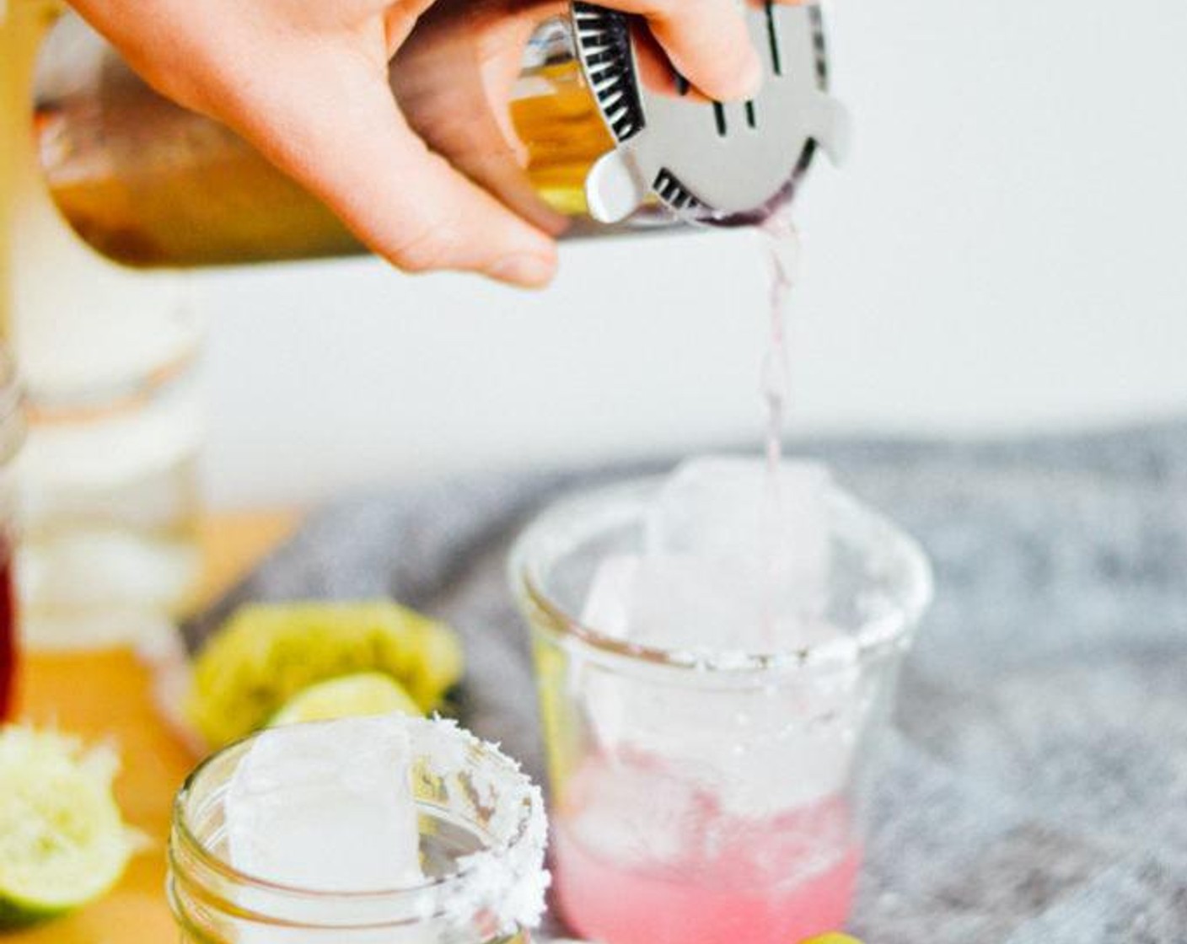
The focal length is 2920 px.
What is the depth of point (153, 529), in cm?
75.2
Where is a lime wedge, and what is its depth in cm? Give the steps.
Position in the image: (314, 658)
Endpoints: (192, 682), (453, 635)
Size in the image = sqrt((453 - 192)^2 + (682 - 635)^2) = 265 px
Actual size ≈ 6.1 cm
Depth = focal length * actual size / size in the image = 2920 * 6.1 / 265 = 67.2 cm
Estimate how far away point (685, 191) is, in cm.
53.4
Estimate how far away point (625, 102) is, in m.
0.522
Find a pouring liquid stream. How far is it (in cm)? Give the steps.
Position in the image: (776, 395)
Endpoints: (770, 648), (783, 206)
Size in the image = sqrt((783 - 770)^2 + (648 - 206)^2) = 442 px
Actual size ≈ 9.2 cm
Depth = focal length * actual size / size in the image = 2920 * 9.2 / 442 = 60.8 cm
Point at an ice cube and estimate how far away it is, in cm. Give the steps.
Position in the image: (328, 807)
Endpoints: (226, 810), (416, 807)
Size in the image = sqrt((416 - 226)^2 + (810 - 807)^2) = 190 px
Actual size ≈ 3.3 cm
Depth = focal length * actual size / size in the image = 2920 * 3.3 / 190 = 50.7 cm
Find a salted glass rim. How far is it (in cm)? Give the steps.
Position in the image: (733, 662)
Endpoints: (508, 563), (925, 609)
Size in the image = sqrt((925 - 508)^2 + (609 - 563)^2) = 420 px
Actual size ≈ 8.7 cm
Depth = focal length * actual size / size in the image = 2920 * 8.7 / 420 = 60.5 cm
